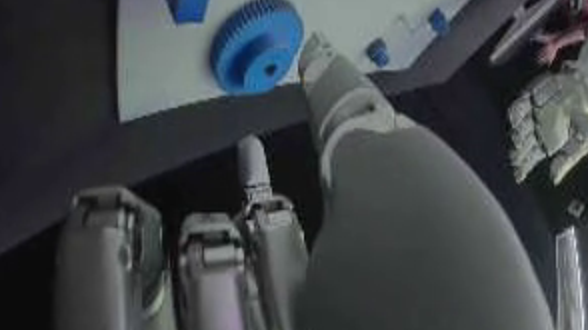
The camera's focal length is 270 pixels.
Does the gear stretch wider than 3 centimetres? Write 1 for yes and 0 for no.
1

Let me know the depth of the gear. In cm, please. Number only.
13.9

